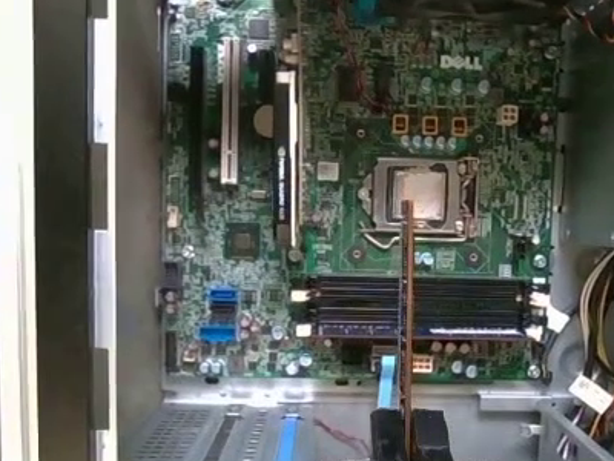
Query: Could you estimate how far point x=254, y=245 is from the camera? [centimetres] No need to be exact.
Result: Around 39cm.
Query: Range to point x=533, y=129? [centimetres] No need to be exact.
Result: Estimated at 38cm.
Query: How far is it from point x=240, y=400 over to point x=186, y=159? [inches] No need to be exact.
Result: Approximately 6in.
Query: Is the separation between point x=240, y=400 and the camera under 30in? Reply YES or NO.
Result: YES.
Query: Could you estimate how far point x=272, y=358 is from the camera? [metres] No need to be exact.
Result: It's 0.39m away.
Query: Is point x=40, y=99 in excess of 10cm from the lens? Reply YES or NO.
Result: YES.
